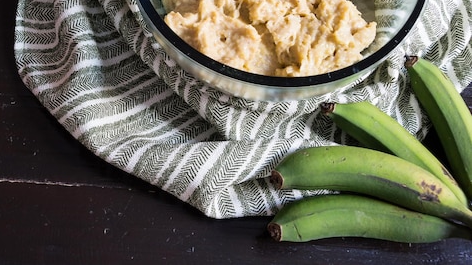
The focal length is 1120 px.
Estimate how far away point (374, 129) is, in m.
0.793
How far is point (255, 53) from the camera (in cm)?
77.9
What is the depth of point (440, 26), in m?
0.839
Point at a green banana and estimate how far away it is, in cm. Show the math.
Position in the image: (388, 138)
Opposite edges: (324, 103), (467, 199)
Apparent size = √((467 - 324)² + (199 - 103)²) = 172 px
Real size ≈ 12.2 cm
Distance from the camera = focal length · real size / apparent size = 1120 · 12.2 / 172 = 79.4 cm
